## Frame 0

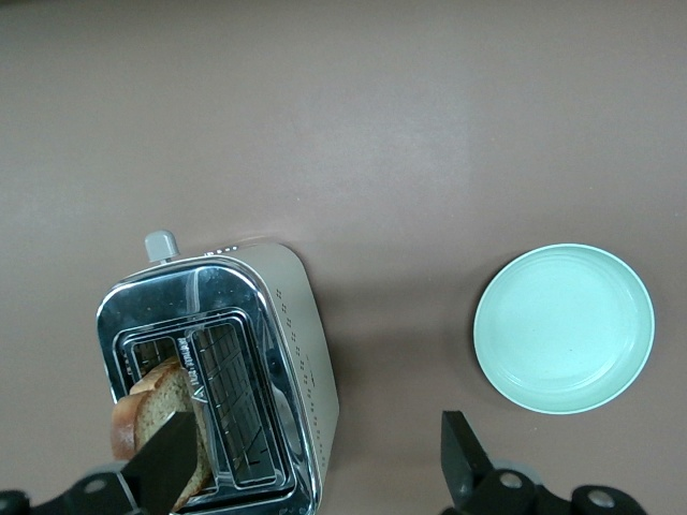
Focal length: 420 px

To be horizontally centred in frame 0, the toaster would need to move right.
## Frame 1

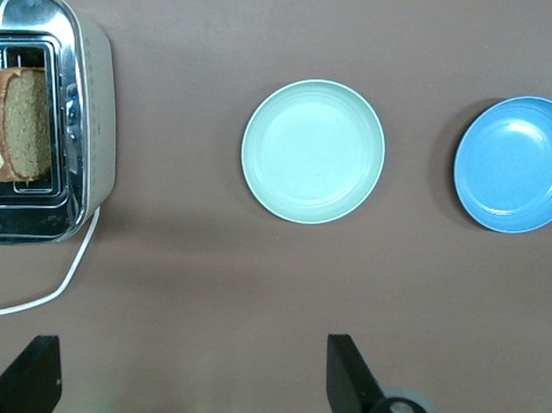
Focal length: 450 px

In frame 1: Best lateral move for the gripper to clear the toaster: right.
